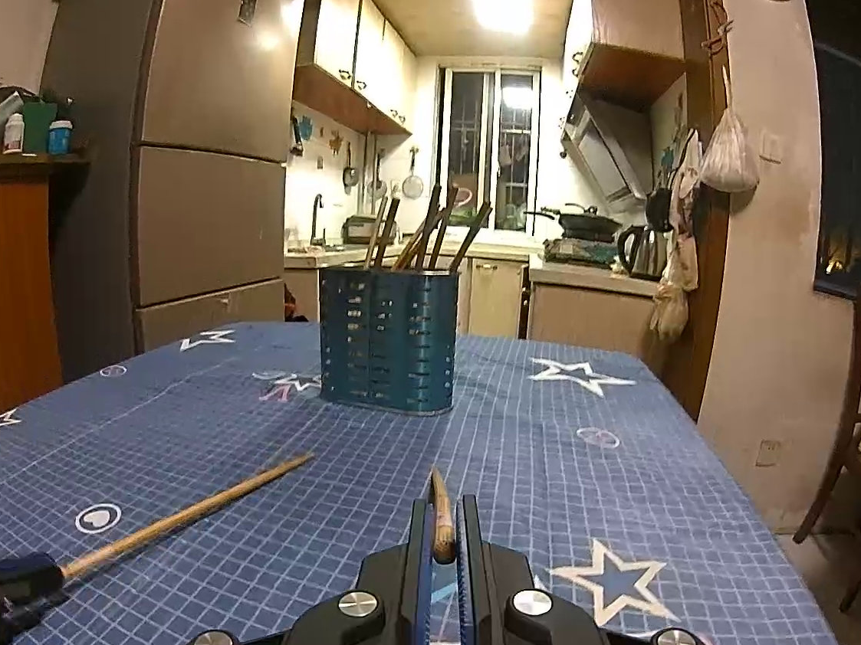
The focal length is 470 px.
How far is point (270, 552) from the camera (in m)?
0.250
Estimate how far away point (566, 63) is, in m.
2.305
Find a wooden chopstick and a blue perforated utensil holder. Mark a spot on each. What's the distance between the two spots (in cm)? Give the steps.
Wooden chopstick: pixel (142, 537), depth ≈ 23.5 cm
Blue perforated utensil holder: pixel (385, 323), depth ≈ 44.9 cm
Offset in the image plane ≈ 19.9 cm
Depth offset = 44.9 - 23.5 = 21.4 cm
Distance = sqrt(offset in the image plane^2 + depth offset^2) = sqrt(19.9^2 + 21.4^2) = 29.2 cm
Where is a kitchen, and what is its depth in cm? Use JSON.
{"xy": [474, 54], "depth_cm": 292.6}
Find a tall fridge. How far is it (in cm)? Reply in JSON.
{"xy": [172, 57], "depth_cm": 70.8}
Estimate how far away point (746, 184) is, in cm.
106.4
